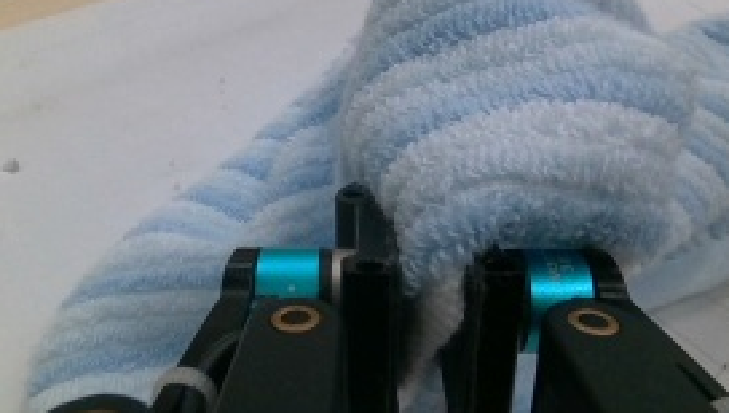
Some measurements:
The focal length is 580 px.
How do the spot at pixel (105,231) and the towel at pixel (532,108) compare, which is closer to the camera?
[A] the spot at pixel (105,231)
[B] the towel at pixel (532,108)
[B] the towel at pixel (532,108)

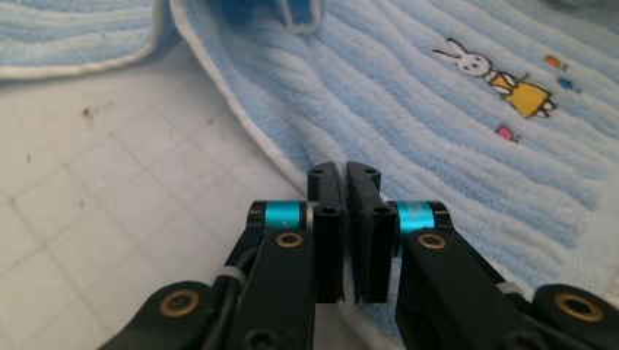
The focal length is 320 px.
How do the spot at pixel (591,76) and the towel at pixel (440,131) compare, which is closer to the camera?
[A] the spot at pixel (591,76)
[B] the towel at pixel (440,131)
[B] the towel at pixel (440,131)

